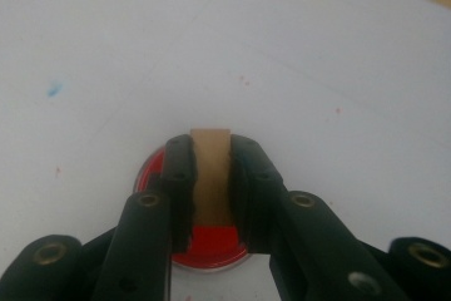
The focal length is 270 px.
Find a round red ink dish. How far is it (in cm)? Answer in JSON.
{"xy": [216, 252], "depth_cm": 14.4}
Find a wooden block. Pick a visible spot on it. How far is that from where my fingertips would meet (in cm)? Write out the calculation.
Where the fingertips would meet: pixel (209, 166), depth ≈ 11.2 cm
Wooden block: pixel (212, 215), depth ≈ 9.2 cm
Forward = object depth - fingertip depth = 9.2 - 11.2 = -2.0 cm
Right of the fingertips ≈ 0.0 cm
Down from the fingertips ≈ 1.5 cm
Total distance = sqrt(forward^2 + right^2 + down^2) = sqrt((-2.0)^2 + 0.0^2 + 1.5^2) = 2.5 cm
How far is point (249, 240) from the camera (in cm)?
7.9
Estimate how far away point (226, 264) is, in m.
0.14
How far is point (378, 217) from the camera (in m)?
0.17
